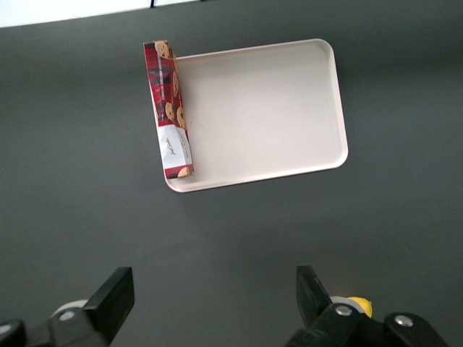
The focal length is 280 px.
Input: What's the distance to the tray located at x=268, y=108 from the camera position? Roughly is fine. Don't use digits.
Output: fifty-five centimetres
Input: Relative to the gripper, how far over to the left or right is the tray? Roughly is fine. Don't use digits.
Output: eight centimetres right
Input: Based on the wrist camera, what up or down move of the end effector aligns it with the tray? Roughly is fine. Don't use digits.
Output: twelve centimetres up
